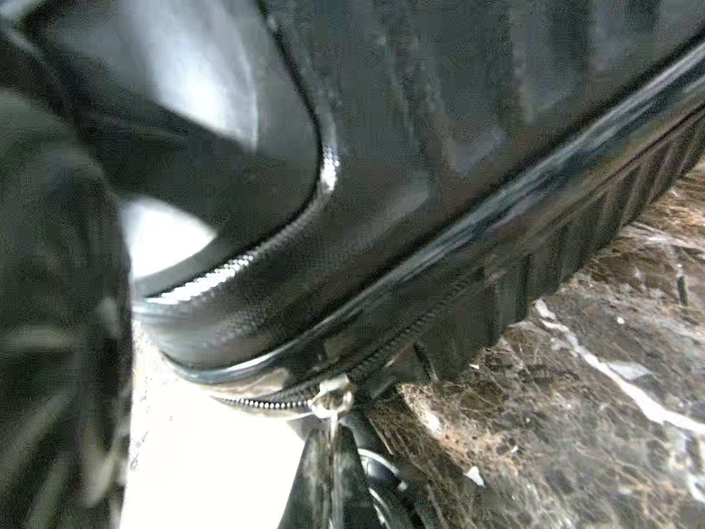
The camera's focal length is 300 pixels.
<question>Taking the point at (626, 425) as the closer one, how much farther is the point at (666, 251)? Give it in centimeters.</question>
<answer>approximately 4.0 cm</answer>
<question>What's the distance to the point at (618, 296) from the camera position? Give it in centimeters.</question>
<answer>approximately 17.1 cm</answer>
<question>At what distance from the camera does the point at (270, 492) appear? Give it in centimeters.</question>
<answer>approximately 16.5 cm</answer>
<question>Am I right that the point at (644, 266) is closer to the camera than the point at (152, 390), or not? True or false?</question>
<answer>true</answer>
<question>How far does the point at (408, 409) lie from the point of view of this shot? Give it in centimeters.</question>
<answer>approximately 16.9 cm</answer>
